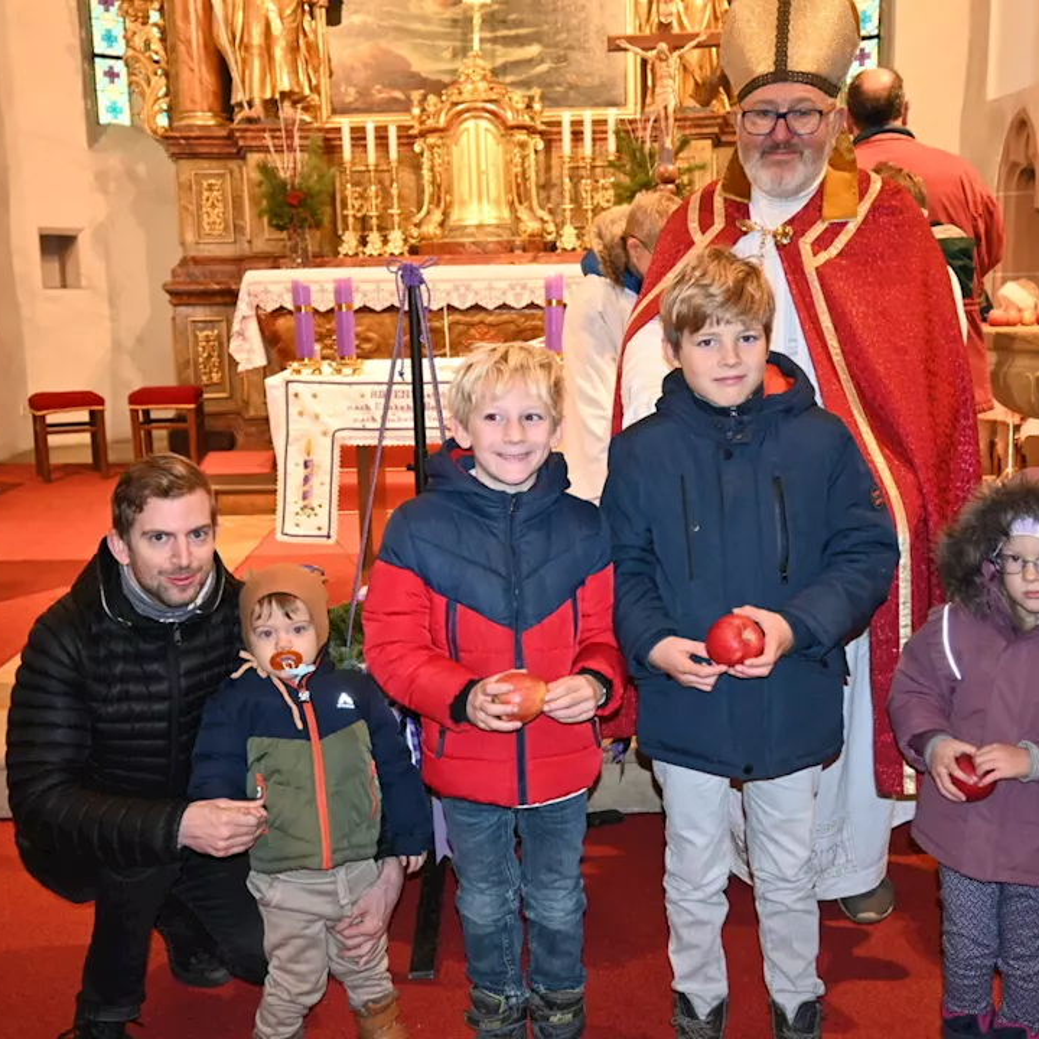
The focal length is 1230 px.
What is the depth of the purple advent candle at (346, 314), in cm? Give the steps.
Edge pixels: (342, 278), (346, 360)
Physical span ≈ 36.3 cm
Apparent span = √((346 − 342)² + (360 − 278)²) = 82 px
Depth = focal length × physical span ÷ apparent span = 1230 × 36.3 ÷ 82 = 544.5 cm
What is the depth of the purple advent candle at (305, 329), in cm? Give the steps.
Edge pixels: (296, 280), (307, 367)
Physical span ≈ 38.9 cm
Apparent span = √((307 − 296)² + (367 − 280)²) = 88 px
Depth = focal length × physical span ÷ apparent span = 1230 × 38.9 ÷ 88 = 543.7 cm
